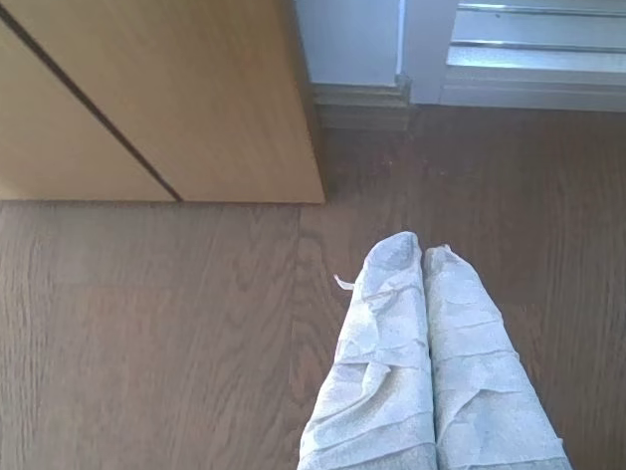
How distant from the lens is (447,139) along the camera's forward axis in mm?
773

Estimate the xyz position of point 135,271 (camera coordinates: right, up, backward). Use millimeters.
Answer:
(-200, -42, -751)

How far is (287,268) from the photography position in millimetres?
744

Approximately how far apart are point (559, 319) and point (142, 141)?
474 millimetres

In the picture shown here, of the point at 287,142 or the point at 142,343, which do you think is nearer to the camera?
the point at 287,142

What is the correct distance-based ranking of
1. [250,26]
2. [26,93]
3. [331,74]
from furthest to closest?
[331,74] > [26,93] > [250,26]

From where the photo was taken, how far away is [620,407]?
67.7 cm

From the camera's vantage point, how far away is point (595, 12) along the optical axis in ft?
2.35

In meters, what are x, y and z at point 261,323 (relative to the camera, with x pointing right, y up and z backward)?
(-0.058, -0.099, -0.728)

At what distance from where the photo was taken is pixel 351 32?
621 millimetres

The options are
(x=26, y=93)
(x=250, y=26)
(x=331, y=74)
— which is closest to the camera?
(x=250, y=26)

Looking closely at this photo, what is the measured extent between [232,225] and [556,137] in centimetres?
39.5

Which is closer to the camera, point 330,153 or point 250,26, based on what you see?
point 250,26

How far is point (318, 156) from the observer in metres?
0.64

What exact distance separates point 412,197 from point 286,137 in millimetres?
239

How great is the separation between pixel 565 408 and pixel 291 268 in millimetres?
342

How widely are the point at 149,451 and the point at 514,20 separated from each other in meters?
0.61

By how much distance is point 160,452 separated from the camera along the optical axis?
0.69 meters

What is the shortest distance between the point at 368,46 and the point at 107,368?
0.44m

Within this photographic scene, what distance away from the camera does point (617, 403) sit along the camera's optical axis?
2.226 feet

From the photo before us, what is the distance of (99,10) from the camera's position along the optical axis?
15.79 inches

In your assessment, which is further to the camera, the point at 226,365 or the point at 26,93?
the point at 226,365

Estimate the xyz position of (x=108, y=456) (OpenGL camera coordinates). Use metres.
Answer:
(-0.220, -0.239, -0.697)
